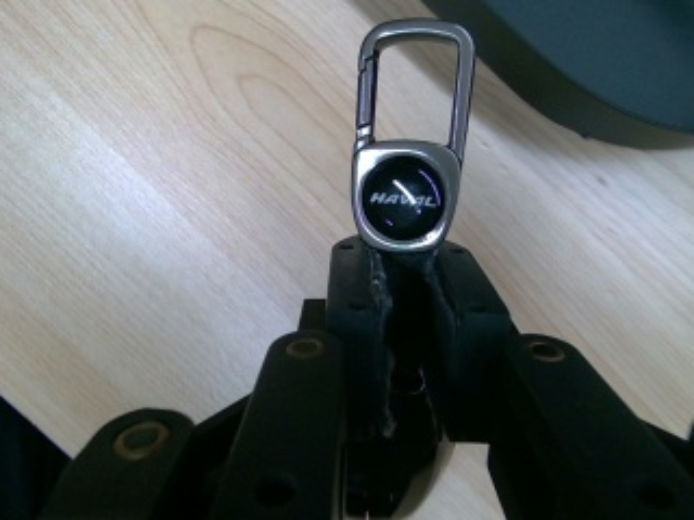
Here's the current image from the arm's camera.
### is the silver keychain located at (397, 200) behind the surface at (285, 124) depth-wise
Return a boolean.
False

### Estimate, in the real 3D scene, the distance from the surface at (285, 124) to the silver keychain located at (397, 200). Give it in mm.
87

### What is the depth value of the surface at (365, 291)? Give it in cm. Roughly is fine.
8

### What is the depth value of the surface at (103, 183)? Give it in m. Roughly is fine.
0.16

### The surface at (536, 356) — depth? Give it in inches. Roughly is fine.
3

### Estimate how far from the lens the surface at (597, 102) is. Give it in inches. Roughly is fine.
5

